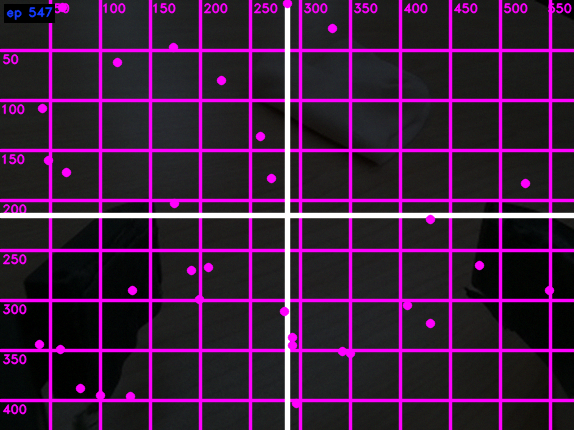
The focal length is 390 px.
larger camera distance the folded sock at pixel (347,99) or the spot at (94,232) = the folded sock at pixel (347,99)
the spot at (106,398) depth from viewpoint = 7.1 centimeters
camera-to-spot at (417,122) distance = 23.2 centimeters
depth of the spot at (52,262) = 6.6 centimeters
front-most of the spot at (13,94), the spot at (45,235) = the spot at (45,235)
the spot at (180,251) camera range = 14.1 centimeters
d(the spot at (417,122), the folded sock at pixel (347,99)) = 5.1 centimeters
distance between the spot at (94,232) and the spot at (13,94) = 15.0 centimeters
